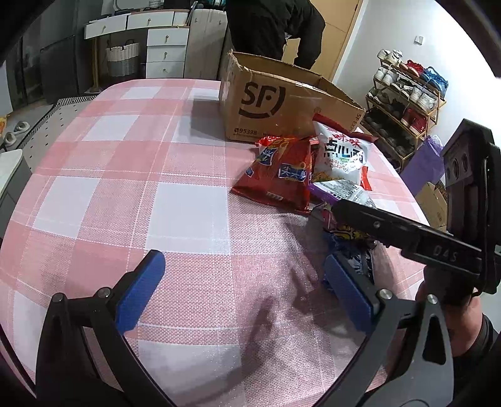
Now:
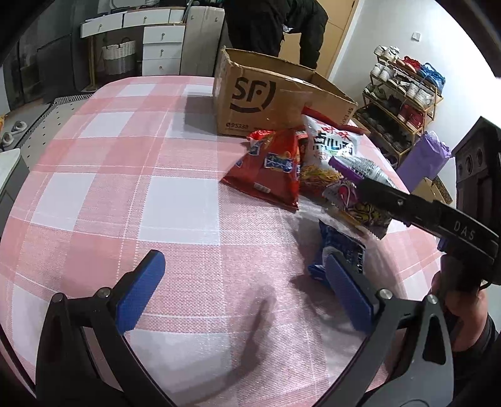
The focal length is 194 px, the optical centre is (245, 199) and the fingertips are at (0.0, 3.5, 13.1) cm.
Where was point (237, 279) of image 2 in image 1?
[248, 289]
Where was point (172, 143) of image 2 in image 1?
[179, 148]
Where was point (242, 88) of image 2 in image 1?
[252, 93]
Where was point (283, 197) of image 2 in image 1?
[294, 205]
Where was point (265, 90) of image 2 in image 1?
[275, 96]
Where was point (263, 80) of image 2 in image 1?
[273, 85]
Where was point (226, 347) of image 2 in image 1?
[237, 358]
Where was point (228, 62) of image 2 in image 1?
[237, 66]
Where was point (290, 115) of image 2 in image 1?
[299, 121]
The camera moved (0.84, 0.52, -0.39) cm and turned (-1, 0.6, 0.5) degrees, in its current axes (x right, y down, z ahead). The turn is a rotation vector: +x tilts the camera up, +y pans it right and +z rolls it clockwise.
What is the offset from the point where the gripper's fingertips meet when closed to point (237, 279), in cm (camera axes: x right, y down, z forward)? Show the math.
Same point in image 1: (248, 289)
Lens distortion: small
With the camera's turn undone = (248, 289) rotated by (1, -0.6, -0.5) degrees = (247, 285)
Disparity in x = 247 - 237 = 10 px
Pixels from centre = 247 - 245 = 2 px
Depth = (focal length × move right - pixels from centre × move ahead) / disparity = (194 × 0.84 - 2 × (-0.39)) / 10 = (162.96 - (-0.78)) / 10 = 163.74 / 10 = 16.4 cm
Right of the camera ≈ -0.7 cm
Down from the camera ≈ 7.2 cm
From the fingertips = (right, down, depth) - fingertips = (-0.7, 7.2, 16.4) - (0.0, 3.5, 13.1) = (-0.7, 3.7, 3.3) cm
Between the fingers? no
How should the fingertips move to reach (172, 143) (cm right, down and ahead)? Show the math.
Same point in image 1: (179, 148)
Lens distortion: small
With the camera's turn undone = (179, 148) rotated by (1, -0.6, -0.5) degrees = (176, 145)
Disparity in x = 176 - 172 = 4 px, too small to triangulate
Estimated depth ≈ 25.7 cm
Right of the camera ≈ -10.5 cm
Down from the camera ≈ -8.0 cm
From the fingertips = (right, down, depth) - fingertips = (-10.5, -8.0, 25.7) - (0.0, 3.5, 13.1) = (-10.5, -11.5, 12.6) cm
Between the fingers? no
